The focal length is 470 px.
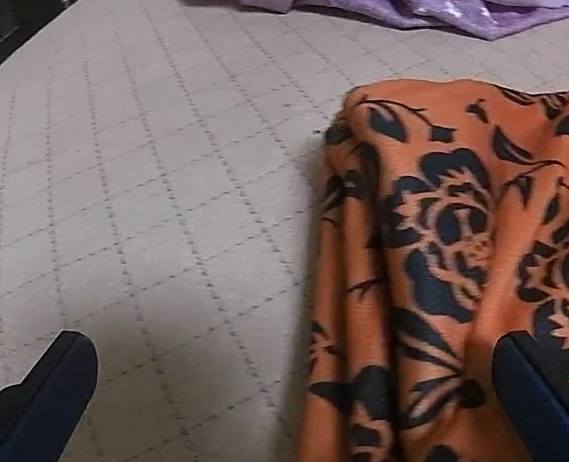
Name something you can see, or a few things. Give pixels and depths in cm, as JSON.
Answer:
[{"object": "pink quilted bed", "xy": [141, 172], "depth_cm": 25.8}]

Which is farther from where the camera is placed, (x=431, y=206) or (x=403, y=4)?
(x=403, y=4)

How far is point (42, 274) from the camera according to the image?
0.21m

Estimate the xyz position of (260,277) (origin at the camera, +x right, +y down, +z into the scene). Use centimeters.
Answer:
(-1.0, 2.0, 20.3)

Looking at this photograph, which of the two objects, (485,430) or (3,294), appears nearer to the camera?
(485,430)

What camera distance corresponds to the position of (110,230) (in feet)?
0.75

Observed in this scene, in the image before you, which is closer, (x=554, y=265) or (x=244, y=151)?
(x=554, y=265)

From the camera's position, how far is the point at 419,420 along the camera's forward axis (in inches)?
4.40

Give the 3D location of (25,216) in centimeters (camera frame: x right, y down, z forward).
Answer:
(-14.8, -0.6, 24.1)

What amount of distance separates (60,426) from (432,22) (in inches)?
14.69

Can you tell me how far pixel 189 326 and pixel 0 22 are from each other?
2.664 ft

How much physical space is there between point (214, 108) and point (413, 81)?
0.466ft

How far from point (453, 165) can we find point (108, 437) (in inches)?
6.24

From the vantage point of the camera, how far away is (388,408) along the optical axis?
0.403ft

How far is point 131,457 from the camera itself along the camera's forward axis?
0.495ft

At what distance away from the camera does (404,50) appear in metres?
0.33

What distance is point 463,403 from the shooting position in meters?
0.11

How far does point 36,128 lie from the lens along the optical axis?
0.30 metres
